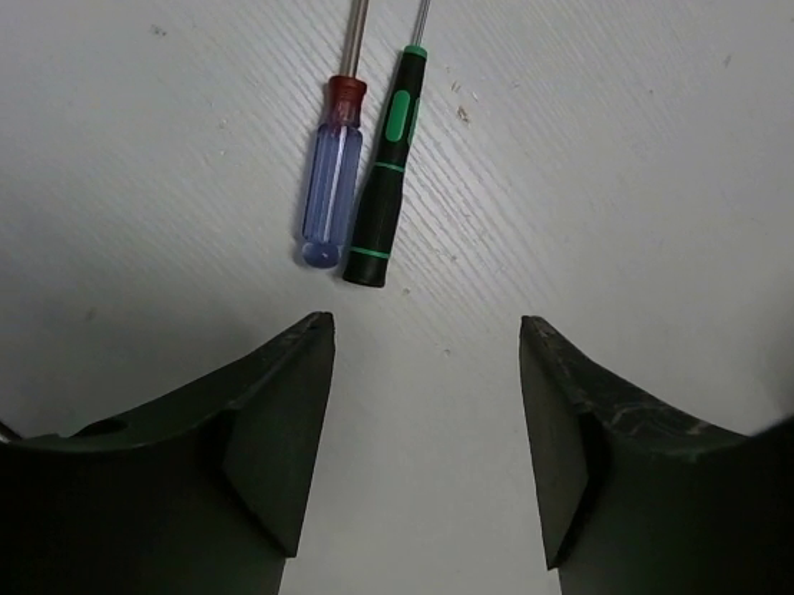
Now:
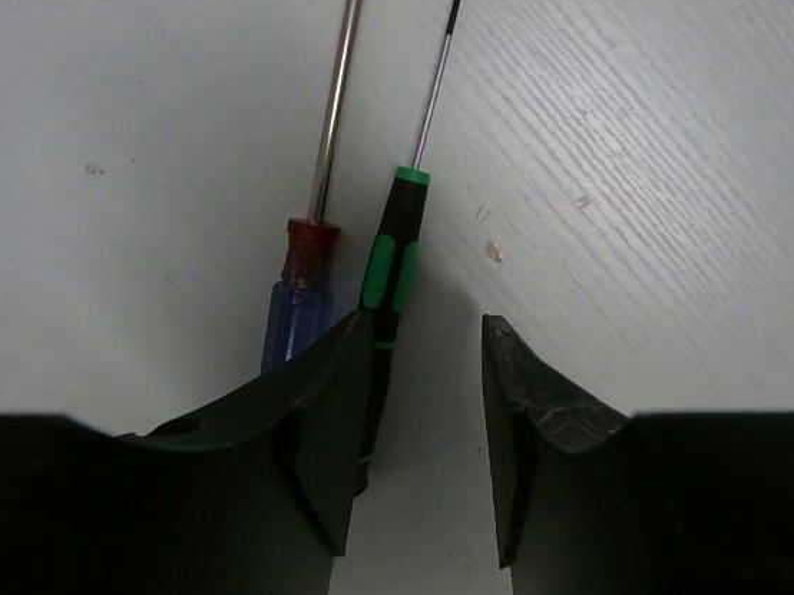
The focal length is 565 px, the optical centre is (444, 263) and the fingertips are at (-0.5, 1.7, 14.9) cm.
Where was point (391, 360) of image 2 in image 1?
[403, 180]
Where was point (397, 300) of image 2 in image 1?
[410, 138]
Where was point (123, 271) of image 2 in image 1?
[181, 115]
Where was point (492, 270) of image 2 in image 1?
[462, 126]
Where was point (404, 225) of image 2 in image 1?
[413, 85]
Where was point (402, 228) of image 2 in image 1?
[411, 87]
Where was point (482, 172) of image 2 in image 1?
[456, 57]
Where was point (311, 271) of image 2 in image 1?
[351, 113]
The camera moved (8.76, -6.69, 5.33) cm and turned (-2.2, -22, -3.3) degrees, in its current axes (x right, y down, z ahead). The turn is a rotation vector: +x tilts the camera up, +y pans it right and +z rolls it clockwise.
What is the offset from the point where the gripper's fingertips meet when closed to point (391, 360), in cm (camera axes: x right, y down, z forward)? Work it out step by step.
In image 1: (403, 180)
Lens distortion: small
Without the rotation = (403, 180) rotated by (2.2, 22, 3.3) degrees = (632, 157)
Disparity in x = 632 − 391 = 241 px
Pixels from centre = 632 − 444 = 188 px
Depth = (focal length × move right − pixels from centre × move ahead) / disparity = (565 × 8.76 − 188 × 5.33) / 241 = (4949.4 − 1002.04) / 241 = 3947.36 / 241 = 16.4 cm
Right of the camera = (x − centre x) × depth / focal length = (391 − 444) × 16.4 / 565 = -1.5 cm
Down from the camera = (y − centre y) × depth / focal length = (360 − 263) × 16.4 / 565 = 2.8 cm
From the fingertips = (right, down, depth) − fingertips = (-1.5, 2.8, 16.4) − (-0.5, 1.7, 14.9) = (-1.0, 1.1, 1.5) cm
Between the fingers? no
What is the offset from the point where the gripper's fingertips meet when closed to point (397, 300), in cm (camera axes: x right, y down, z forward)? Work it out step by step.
In image 1: (410, 138)
Lens distortion: small
Without the rotation = (410, 138) rotated by (2.2, 22, 3.3) degrees = (643, 112)
Disparity in x = 643 − 397 = 246 px
Pixels from centre = 643 − 444 = 199 px
Depth = (focal length × move right − pixels from centre × move ahead) / disparity = (565 × 8.76 − 199 × 5.33) / 246 = (4949.4 − 1060.67) / 246 = 3888.73 / 246 = 15.8 cm
Right of the camera = (x − centre x) × depth / focal length = (397 − 444) × 15.8 / 565 = -1.3 cm
Down from the camera = (y − centre y) × depth / focal length = (300 − 263) × 15.8 / 565 = 1.0 cm
From the fingertips = (right, down, depth) − fingertips = (-1.3, 1.0, 15.8) − (-0.5, 1.7, 14.9) = (-0.8, -0.7, 0.9) cm
Between the fingers? maybe
